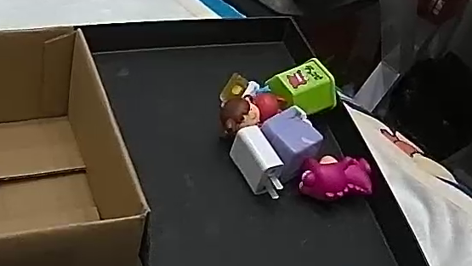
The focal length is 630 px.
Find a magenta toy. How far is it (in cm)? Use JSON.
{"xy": [336, 177], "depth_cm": 52.1}
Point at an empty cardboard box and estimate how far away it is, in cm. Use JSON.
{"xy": [7, 160], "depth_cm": 51.1}
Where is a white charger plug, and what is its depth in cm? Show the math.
Position in the image: (253, 162)
Edges: (237, 131), (278, 195)
Apparent size = √((278 - 237)² + (195 - 131)²) = 76 px
True size ≈ 6.4 cm
Distance from the camera = focal length · true size / apparent size = 630 · 6.4 / 76 = 53.1 cm
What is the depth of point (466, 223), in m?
0.512
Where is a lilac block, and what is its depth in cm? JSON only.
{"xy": [292, 139], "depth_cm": 52.7}
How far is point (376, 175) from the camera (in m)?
0.533
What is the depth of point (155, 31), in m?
0.640
